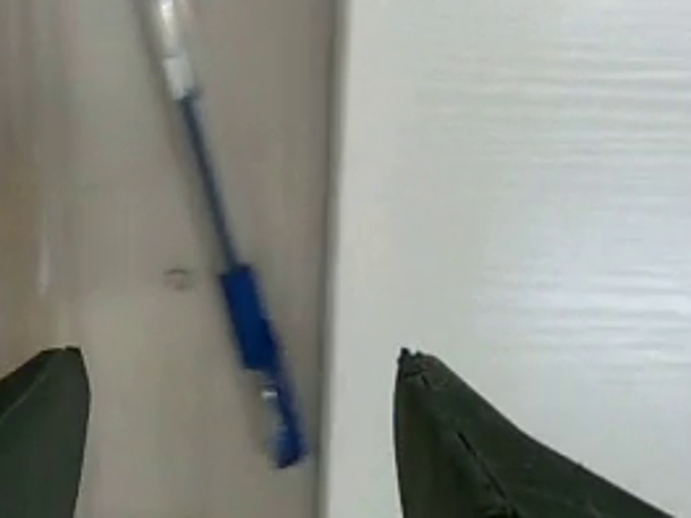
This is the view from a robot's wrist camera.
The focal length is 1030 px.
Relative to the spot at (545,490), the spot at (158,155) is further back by 17.5cm.
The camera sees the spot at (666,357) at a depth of 30.4cm.
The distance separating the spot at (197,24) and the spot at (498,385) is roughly 13.5cm.
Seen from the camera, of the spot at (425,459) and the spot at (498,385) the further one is the spot at (498,385).
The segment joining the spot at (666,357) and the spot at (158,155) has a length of 15.7cm.
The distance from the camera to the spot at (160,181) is 27.0cm.
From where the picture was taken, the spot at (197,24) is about 25.5cm away.
